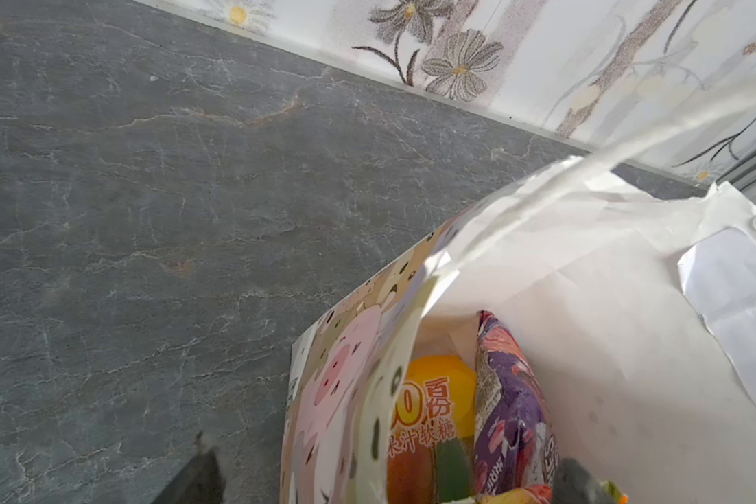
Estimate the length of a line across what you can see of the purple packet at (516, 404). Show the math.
Actual span ≈ 3.7 cm
Endpoints: (475, 403), (545, 405)
Span in pixels = √((545 - 475)² + (405 - 403)²) = 70 px
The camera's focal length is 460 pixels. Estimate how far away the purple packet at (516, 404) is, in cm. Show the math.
Distance = focal length · actual span / span in pixels = 460 · 3.7 / 70 = 24.3 cm
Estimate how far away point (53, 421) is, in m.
0.268
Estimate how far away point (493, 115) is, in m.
0.658
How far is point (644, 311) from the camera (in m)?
0.249
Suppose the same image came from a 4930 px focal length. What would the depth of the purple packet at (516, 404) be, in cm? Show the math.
Distance = focal length · actual span / span in pixels = 4930 · 3.7 / 70 = 260.6 cm
